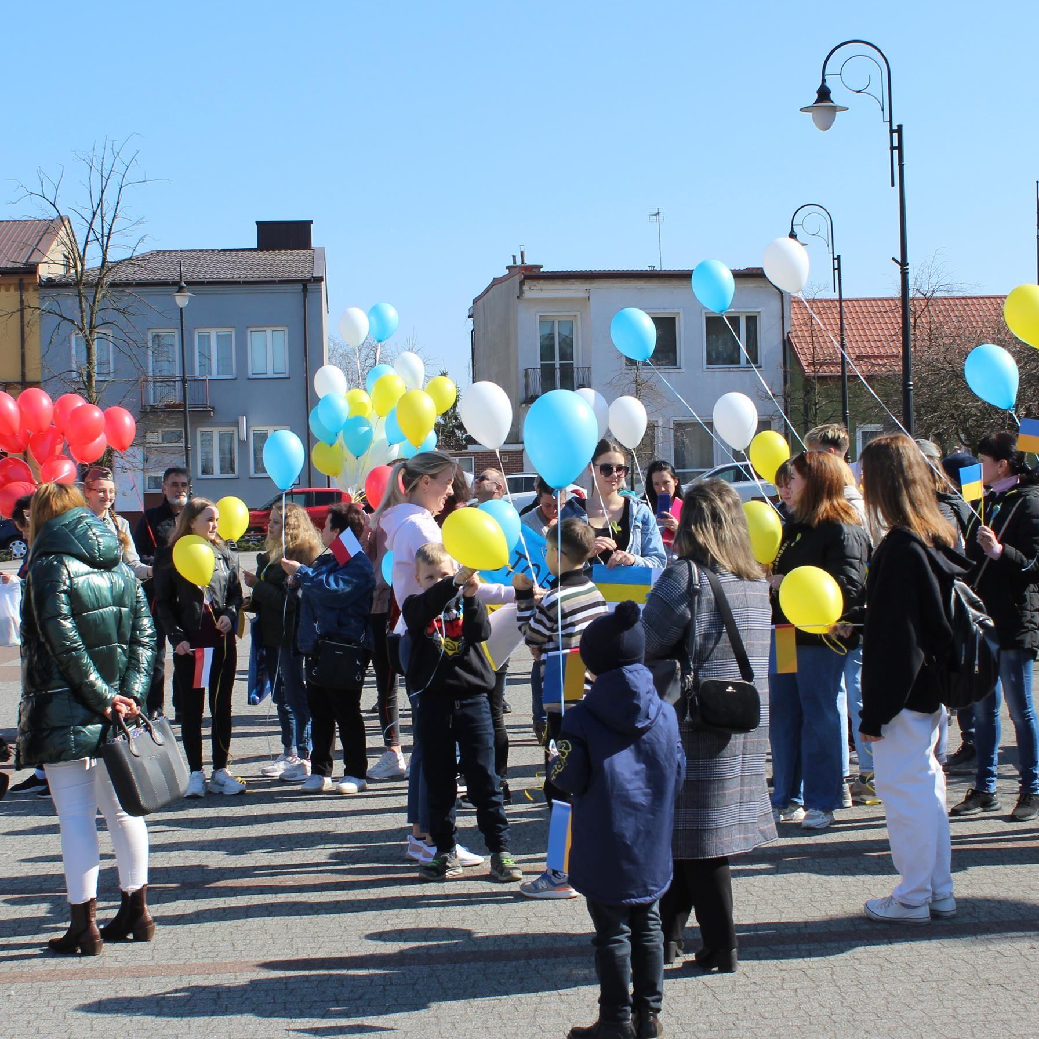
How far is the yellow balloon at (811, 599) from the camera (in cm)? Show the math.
Edges: (811, 565), (811, 633)
True span ≈ 26.3 cm
Span in the image = 633 − 565 = 68 px
Focal length ≈ 1380 px
Distance = focal length × true span / span in the image = 1380 × 26.3 / 68 = 533.7 cm
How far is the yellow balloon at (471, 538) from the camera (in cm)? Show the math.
Edges: (442, 540), (506, 540)
True span ≈ 26.0 cm
Span in the image = 506 − 442 = 64 px
Distance = focal length × true span / span in the image = 1380 × 26.0 / 64 = 560.6 cm
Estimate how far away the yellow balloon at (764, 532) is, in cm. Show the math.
Edges: (755, 499), (769, 566)
True span ≈ 32.7 cm
Span in the image = √((769 − 755)² + (566 − 499)²) = 68 px
Distance = focal length × true span / span in the image = 1380 × 32.7 / 68 = 663.6 cm
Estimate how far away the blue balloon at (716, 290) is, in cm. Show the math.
Edges: (713, 259), (713, 313)
True span ≈ 33.7 cm
Span in the image = 313 − 259 = 54 px
Distance = focal length × true span / span in the image = 1380 × 33.7 / 54 = 861.2 cm
